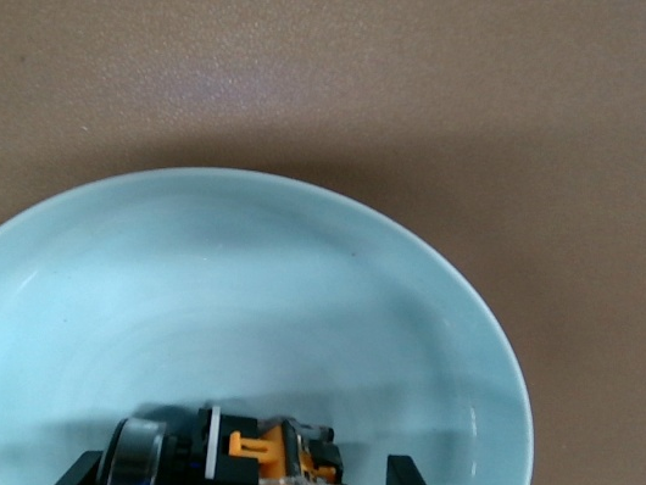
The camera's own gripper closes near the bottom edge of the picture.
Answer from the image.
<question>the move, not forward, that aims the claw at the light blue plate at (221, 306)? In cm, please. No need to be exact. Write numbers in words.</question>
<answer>left one centimetre and up six centimetres</answer>
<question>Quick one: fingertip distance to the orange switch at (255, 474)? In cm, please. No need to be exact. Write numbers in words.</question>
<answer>four centimetres</answer>
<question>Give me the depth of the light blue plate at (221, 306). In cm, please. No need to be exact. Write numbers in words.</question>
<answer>fourteen centimetres</answer>
